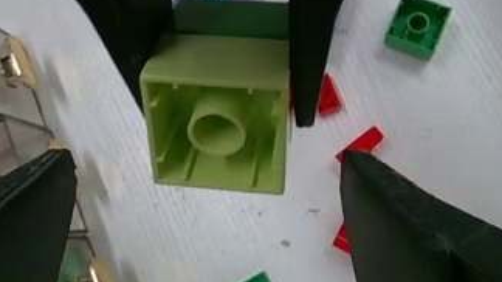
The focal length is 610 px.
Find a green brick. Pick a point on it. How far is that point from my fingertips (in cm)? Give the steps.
Where the fingertips would meet: pixel (202, 163), depth ~ 14.9 cm
Green brick: pixel (419, 19), depth ~ 38.0 cm
Ahead = object depth - fingertip depth = 38.0 - 14.9 = 23.1 cm
Right of the fingertips ~ 12.7 cm
Down from the fingertips ~ -6.5 cm
Straight-line distance = sqrt(ahead**2 + right**2 + down**2) = sqrt(23.1**2 + 12.7**2 + (-6.5)**2) = 27.2 cm
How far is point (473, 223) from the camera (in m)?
0.10
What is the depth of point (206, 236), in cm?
39.6
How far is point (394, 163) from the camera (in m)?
0.38
